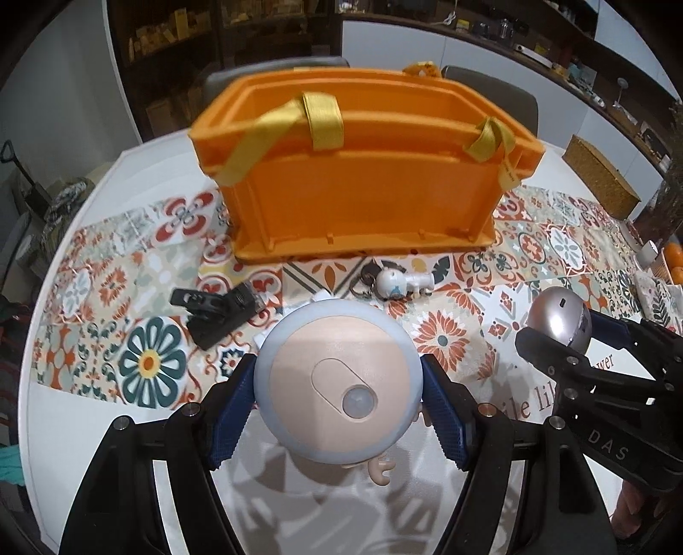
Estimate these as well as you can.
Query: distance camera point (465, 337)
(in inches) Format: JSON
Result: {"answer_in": 8.6}
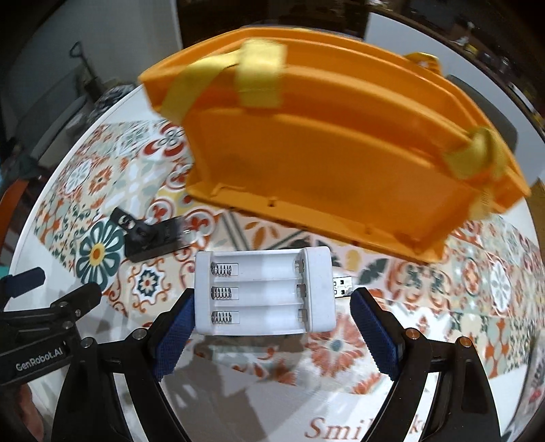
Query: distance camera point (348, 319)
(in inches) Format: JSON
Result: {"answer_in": 6.5}
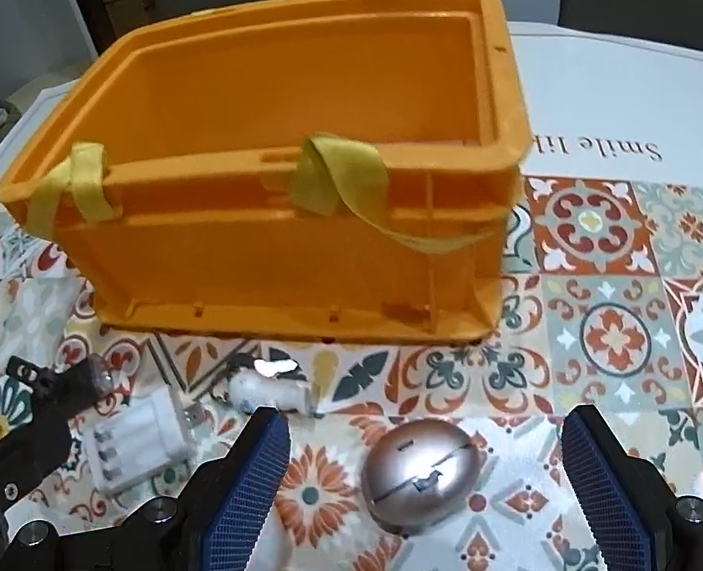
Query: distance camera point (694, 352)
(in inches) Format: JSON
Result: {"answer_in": 9.8}
